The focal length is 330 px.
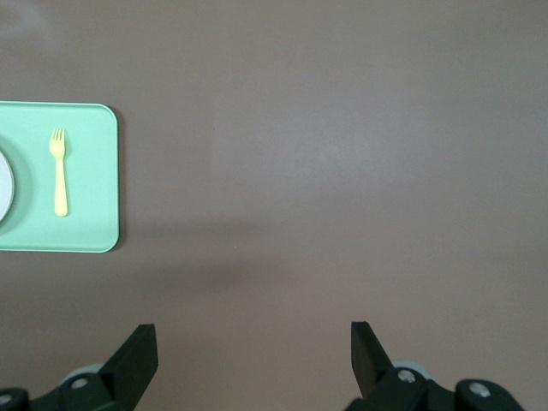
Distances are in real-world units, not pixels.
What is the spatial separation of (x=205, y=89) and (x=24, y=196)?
38.2 centimetres

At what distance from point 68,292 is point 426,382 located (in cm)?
68.3

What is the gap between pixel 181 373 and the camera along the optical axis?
0.630 m

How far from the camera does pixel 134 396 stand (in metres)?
0.124

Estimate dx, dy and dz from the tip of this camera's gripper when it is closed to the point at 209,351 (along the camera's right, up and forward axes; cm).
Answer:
(-11.6, -21.5, 46.3)

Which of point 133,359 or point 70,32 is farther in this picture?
point 70,32

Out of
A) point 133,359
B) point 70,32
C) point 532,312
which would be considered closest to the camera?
point 133,359

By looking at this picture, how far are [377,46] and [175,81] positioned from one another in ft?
1.180

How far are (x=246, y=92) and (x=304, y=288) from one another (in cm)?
37.1

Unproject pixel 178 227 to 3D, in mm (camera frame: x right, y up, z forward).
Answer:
(-179, -37, 606)

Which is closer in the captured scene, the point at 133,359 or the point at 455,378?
the point at 133,359

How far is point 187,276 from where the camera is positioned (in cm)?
61.4

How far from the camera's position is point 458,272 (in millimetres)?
613

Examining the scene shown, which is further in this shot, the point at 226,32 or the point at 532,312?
the point at 532,312

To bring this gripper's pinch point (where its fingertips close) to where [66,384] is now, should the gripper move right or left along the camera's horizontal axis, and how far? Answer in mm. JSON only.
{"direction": "left", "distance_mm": 56}

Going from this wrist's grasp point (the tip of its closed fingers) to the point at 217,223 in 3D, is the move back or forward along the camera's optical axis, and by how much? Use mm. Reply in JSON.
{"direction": "forward", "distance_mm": 442}

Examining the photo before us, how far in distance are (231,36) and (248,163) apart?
0.735ft

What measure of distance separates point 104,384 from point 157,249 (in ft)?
1.729

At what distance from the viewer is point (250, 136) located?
59.2 cm

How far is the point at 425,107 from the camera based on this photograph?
23.11 inches

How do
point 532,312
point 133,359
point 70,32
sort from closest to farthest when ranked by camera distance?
point 133,359
point 70,32
point 532,312

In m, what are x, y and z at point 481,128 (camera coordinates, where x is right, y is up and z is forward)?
(0.369, 0.140, 0.590)

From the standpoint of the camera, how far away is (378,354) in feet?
0.385

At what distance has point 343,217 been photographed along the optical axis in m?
0.604

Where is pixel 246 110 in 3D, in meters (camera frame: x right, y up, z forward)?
(-0.053, 0.172, 0.588)

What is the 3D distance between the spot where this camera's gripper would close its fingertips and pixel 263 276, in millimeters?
456

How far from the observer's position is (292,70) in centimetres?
58.2
